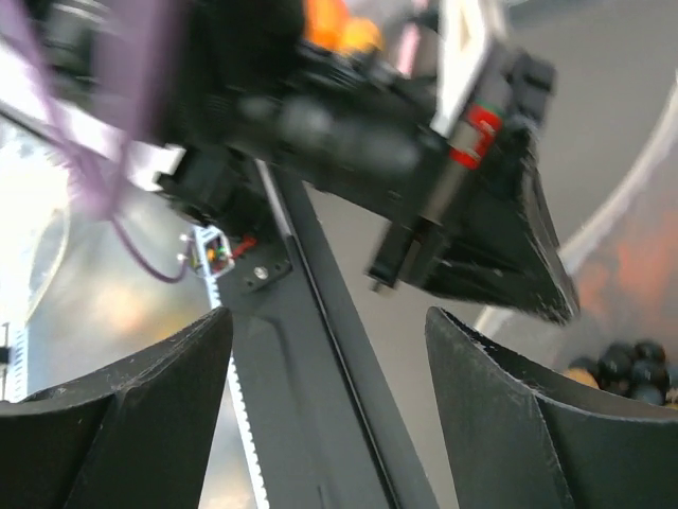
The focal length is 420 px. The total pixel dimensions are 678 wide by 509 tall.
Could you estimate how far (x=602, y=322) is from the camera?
0.338 meters

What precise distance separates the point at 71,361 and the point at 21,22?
556 mm

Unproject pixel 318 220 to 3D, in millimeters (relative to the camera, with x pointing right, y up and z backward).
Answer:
(-25, 45, -498)

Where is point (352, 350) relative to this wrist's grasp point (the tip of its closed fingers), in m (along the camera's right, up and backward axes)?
(0.017, -0.075, -0.278)

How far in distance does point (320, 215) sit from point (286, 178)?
8.3 cm

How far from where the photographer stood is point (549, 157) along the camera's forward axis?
40.3cm

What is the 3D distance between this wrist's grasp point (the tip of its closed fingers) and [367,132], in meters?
0.069

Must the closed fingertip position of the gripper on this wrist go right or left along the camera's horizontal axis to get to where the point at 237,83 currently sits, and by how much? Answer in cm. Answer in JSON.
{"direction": "left", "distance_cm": 3.2}

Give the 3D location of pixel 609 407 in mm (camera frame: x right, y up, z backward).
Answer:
(43, -24, -65)

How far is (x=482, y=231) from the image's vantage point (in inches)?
7.01

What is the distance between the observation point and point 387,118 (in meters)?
0.155

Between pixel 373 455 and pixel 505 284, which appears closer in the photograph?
pixel 505 284

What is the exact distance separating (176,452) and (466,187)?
0.392 ft

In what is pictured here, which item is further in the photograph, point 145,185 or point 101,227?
point 101,227

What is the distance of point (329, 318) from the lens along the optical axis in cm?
45.0

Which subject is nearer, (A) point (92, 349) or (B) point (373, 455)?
(B) point (373, 455)

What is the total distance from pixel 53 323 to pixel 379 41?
631mm

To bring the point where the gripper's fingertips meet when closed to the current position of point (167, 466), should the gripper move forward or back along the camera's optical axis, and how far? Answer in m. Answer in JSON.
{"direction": "back", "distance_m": 0.059}

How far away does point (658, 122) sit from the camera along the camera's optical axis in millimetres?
372

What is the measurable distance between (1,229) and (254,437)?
713 mm

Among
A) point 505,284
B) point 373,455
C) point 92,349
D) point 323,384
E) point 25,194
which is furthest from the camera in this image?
point 25,194

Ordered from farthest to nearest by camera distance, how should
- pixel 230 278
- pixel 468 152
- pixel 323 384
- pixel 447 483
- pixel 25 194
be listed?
pixel 25 194
pixel 230 278
pixel 323 384
pixel 447 483
pixel 468 152

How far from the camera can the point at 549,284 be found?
0.187 m

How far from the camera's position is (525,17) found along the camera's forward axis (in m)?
0.467

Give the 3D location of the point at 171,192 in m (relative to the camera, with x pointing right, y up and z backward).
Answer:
(-0.160, 0.062, -0.394)

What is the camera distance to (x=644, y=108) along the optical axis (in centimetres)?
38.0
